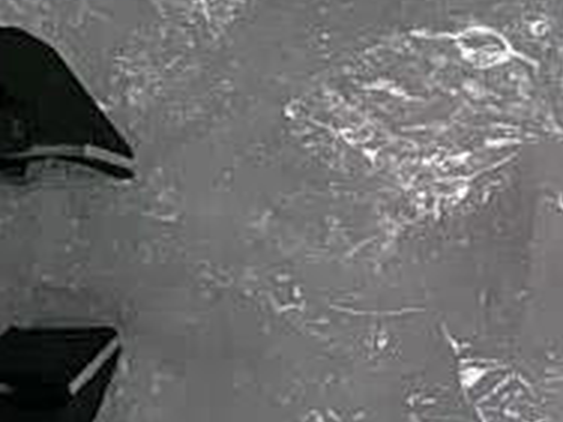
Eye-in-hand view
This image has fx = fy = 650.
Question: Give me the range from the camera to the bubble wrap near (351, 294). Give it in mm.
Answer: 181 mm

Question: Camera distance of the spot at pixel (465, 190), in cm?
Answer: 18 cm

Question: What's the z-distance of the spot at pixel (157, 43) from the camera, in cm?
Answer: 20 cm

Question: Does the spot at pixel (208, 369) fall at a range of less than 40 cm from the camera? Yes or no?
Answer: Yes

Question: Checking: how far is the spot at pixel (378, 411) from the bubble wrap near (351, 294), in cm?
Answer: 3 cm

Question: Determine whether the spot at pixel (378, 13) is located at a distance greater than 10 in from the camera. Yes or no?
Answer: No

